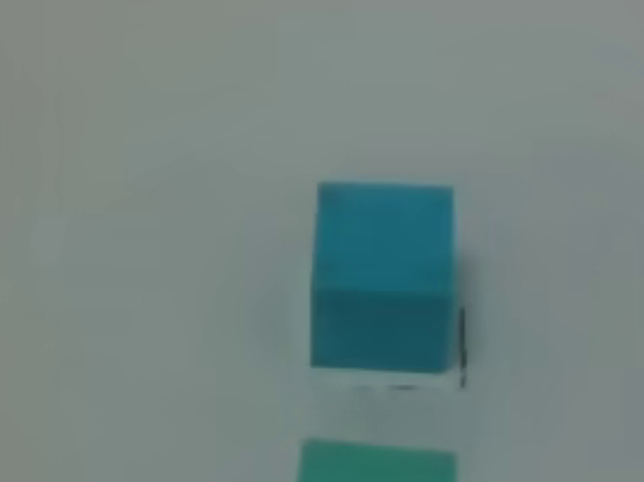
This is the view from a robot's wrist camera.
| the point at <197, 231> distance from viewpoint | 18.7 inches |
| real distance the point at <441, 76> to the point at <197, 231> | 4.3 inches |
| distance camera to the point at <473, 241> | 18.7 inches |
